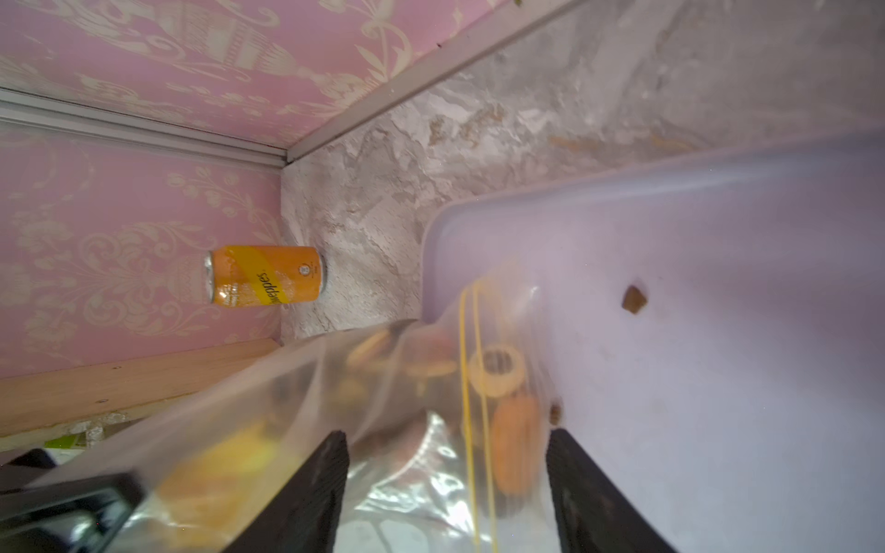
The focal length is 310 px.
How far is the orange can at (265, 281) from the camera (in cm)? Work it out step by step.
Actual span ≈ 6.2 cm
Edge pixels: (265, 246), (265, 304)
Span in the image = 304 - 246 = 58 px
Distance from the camera = focal length × actual span / span in the image = 310 × 6.2 / 58 = 33.1 cm
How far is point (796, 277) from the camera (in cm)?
9.5
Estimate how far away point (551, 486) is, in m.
0.10
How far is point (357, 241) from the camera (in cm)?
32.6
